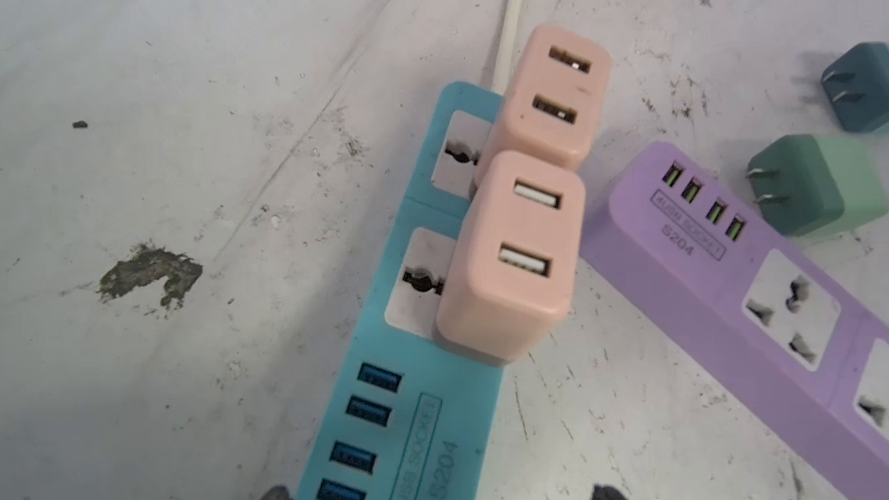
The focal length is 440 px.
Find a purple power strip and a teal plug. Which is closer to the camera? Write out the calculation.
Purple power strip: at (859, 402), depth ≈ 16.5 cm
Teal plug: at (886, 90), depth ≈ 23.6 cm
Depths: 16.5 < 23.6
Closer: purple power strip
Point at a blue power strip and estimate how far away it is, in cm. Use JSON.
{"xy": [385, 499], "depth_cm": 12.3}
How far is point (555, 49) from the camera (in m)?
0.129
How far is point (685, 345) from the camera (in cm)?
18.6
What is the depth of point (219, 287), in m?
0.163
